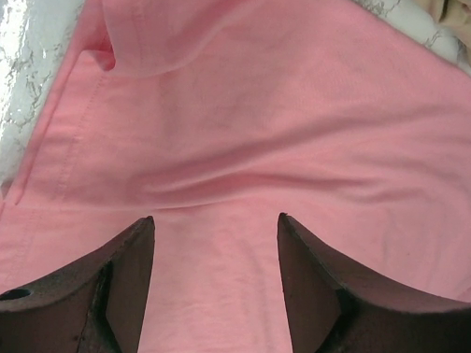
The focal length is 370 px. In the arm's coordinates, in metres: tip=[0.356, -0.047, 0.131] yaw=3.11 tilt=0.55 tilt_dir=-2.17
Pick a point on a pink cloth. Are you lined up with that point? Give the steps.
Pink cloth: at (253, 98)
Where the gripper would land: (161, 140)
Error right in the image ≈ 0.067 m
Error up in the image ≈ 0.024 m
Image right, in the arm's axes = (cos(yaw), sin(yaw)) = (cos(3.11), sin(3.11)) = (-1.000, 0.032)
Image up, in the arm's axes = (-sin(yaw), cos(yaw)) = (-0.032, -1.000)
Move = error right * image right + error up * image up = 0.067 * (-1.000, 0.032) + 0.024 * (-0.032, -1.000) = (-0.068, -0.022) m
New position = tip + move = (0.356, -0.047) + (-0.068, -0.022) = (0.288, -0.069) m
Length of the move = sqrt((-0.068)^2 + (-0.022)^2) = 0.071 m
Lined up (within 0.02 m)? 0.071 >= 0.02, so no
